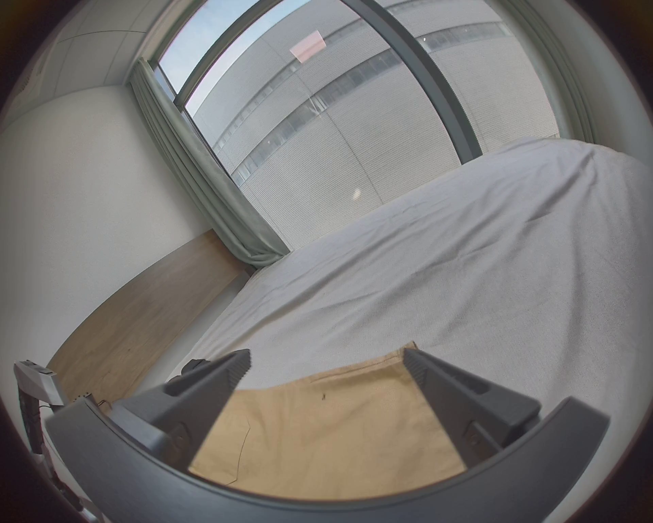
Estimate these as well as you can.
Query: Depth to the spot at 191,325, please. (Unit: mm)
Result: 832
Query: the depth at the spot at 440,215 (mm)?
Result: 425
Query: Estimate the camera's range to the spot at 374,260. (Unit: mm)
Result: 447
Query: Hey, which is nearer the camera, the spot at 180,347 or the spot at 434,248?
Result: spot at 434,248
Query: Say how far the spot at 374,260 is from the spot at 180,347. (Unit: mm)
Result: 1061
